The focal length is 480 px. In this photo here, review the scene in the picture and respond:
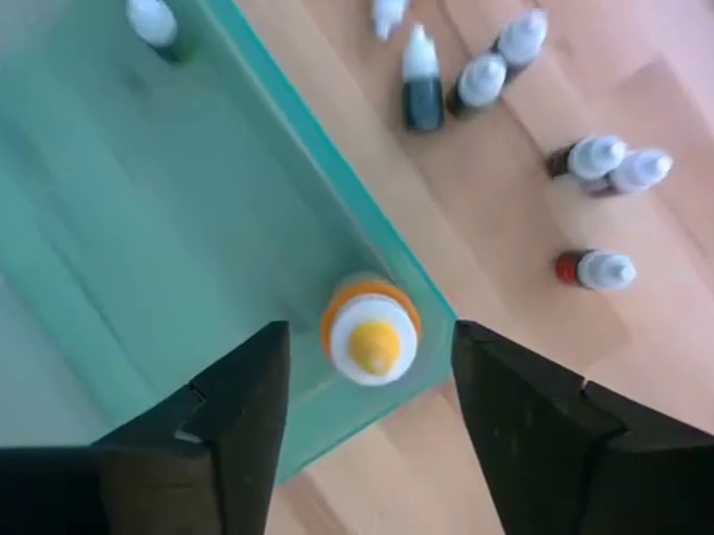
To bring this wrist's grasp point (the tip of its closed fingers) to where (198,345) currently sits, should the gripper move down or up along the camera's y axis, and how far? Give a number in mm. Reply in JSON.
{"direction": "down", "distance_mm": 22}

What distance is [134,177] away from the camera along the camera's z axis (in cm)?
24.2

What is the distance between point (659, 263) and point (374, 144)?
15.5cm

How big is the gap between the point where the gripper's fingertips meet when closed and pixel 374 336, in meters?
0.04

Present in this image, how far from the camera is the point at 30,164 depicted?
240 mm

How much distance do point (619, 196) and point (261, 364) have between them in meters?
0.23

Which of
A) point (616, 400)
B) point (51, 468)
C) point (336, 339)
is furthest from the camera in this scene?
point (336, 339)

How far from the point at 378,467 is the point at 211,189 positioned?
6.53 inches

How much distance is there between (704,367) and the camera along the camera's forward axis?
250 mm

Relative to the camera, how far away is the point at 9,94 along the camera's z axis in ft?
0.78

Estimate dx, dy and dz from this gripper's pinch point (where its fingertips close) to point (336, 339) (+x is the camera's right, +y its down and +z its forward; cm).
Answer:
(-1.2, 0.5, 4.1)

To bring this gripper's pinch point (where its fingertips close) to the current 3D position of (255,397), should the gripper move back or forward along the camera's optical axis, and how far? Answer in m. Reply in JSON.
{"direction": "back", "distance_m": 0.040}

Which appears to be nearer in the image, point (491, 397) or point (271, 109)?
point (491, 397)

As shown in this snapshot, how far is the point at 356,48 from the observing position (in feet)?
0.79

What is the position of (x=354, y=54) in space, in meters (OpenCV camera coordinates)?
(-0.001, -0.106, 0.241)

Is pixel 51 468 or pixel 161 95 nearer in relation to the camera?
pixel 51 468

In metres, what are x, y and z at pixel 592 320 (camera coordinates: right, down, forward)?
(0.118, 0.026, 0.249)

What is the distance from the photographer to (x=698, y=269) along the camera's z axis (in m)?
0.25

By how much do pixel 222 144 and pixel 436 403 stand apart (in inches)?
6.71

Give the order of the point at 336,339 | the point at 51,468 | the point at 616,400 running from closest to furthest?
the point at 51,468, the point at 616,400, the point at 336,339

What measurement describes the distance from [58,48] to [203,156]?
9.3cm

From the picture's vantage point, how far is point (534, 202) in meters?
0.24

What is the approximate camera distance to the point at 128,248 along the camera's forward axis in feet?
0.80

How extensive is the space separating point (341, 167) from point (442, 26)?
0.09m

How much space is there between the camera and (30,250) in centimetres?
24.2

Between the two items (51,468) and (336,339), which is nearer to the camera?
(51,468)

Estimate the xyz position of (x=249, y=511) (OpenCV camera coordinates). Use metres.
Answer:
(-0.016, 0.036, 0.071)
